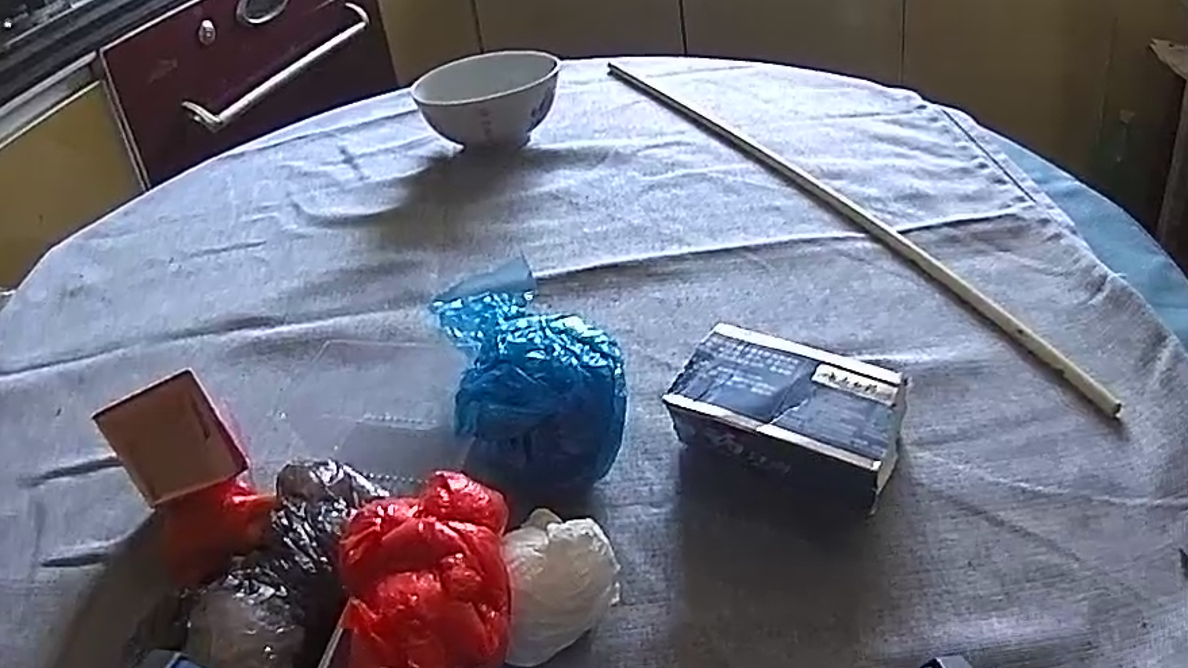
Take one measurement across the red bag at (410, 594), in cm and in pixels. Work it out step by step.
True size: about 4.9 cm
Edge pixels: (350, 599), (509, 588)
Apparent size = sqrt((509 - 350)^2 + (599 - 588)^2) = 159 px
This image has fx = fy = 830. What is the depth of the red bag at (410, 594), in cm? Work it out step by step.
Distance = focal length * true size / apparent size = 830 * 4.9 / 159 = 25.6 cm
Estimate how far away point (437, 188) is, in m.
0.58
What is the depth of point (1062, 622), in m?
0.26
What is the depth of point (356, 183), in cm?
61.7
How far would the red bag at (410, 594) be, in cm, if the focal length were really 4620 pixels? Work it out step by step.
Distance = focal length * true size / apparent size = 4620 * 4.9 / 159 = 142.4 cm
